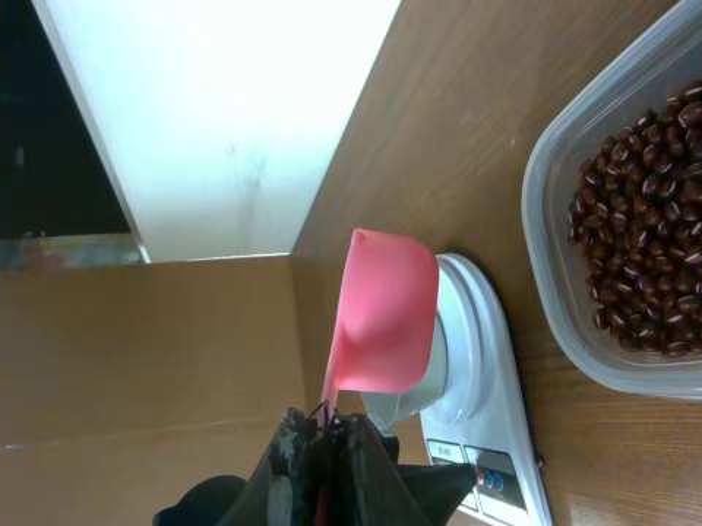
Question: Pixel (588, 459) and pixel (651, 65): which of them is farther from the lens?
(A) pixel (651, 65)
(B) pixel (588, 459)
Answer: (B)

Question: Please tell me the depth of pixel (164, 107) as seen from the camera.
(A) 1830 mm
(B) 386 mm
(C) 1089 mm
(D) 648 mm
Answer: (D)

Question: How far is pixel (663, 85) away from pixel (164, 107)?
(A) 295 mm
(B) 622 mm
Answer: (B)

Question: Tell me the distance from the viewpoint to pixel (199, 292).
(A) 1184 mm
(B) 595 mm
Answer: (A)

